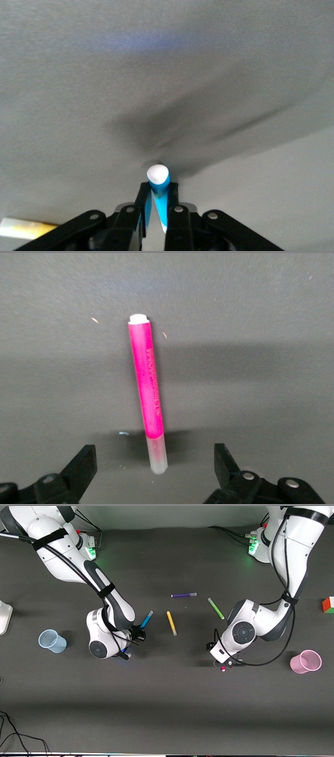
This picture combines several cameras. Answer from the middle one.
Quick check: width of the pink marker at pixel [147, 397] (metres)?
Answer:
0.017
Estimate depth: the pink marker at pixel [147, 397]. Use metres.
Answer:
0.162
